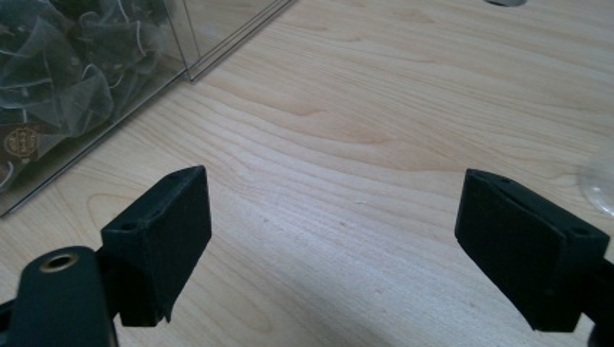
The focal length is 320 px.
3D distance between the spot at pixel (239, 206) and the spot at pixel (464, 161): 0.136 m
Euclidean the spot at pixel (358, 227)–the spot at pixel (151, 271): 0.115 m
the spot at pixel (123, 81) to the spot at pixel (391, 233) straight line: 0.183 m
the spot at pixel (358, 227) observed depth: 0.163 m
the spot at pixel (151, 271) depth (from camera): 0.066 m
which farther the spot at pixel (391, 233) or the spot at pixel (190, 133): the spot at pixel (190, 133)
